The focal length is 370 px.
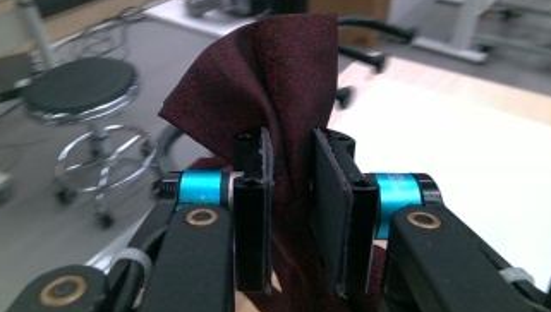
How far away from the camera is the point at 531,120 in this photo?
1.581 feet

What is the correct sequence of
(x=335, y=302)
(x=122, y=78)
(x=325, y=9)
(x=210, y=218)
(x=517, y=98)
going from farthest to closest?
1. (x=325, y=9)
2. (x=122, y=78)
3. (x=517, y=98)
4. (x=335, y=302)
5. (x=210, y=218)

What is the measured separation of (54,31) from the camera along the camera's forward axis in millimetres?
2131

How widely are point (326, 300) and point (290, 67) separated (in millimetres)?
58

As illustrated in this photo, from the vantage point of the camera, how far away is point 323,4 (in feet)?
6.440

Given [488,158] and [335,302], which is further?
[488,158]

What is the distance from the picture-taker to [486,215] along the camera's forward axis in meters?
0.370

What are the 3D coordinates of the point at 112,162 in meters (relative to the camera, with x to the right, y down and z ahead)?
(-0.535, 0.020, 1.192)

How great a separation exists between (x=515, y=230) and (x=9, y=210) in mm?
1381

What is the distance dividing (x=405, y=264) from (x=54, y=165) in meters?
1.538

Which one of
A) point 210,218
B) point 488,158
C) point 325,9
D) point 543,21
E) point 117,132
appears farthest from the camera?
point 543,21

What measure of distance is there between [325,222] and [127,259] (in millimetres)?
45

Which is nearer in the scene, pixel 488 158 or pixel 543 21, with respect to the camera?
pixel 488 158

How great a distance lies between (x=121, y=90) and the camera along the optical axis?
0.964 metres

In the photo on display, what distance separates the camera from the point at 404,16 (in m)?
2.318

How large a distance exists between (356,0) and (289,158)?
1976 millimetres

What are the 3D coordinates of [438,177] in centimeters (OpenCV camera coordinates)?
(17.3, 2.3, 40.8)

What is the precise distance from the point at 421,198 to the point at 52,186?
4.735 feet

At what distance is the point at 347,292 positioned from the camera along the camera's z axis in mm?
83

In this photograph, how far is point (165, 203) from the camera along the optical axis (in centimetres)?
8.2

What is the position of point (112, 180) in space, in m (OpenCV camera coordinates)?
(-0.533, 0.081, 1.189)

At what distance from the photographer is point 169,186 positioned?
0.280 feet

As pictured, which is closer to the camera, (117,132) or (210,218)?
(210,218)
